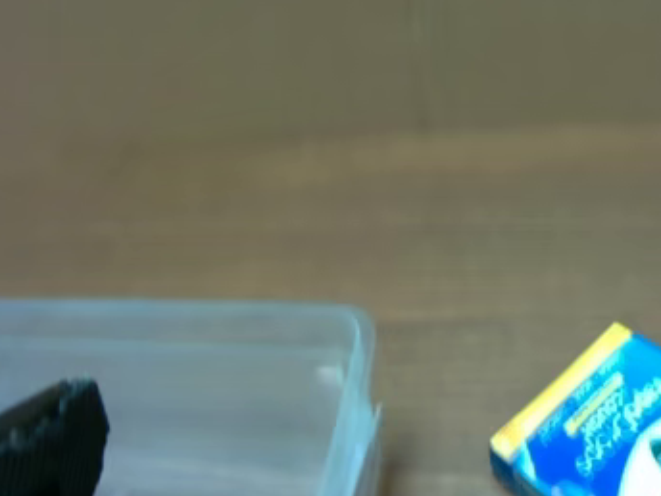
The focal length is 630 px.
When the blue box at column 592, row 450 is dragged toward the photo's centre, which side of it trails, right or left?
right
Would you need to add to the blue box at column 592, row 450's x-coordinate to reach the centre's x?
no
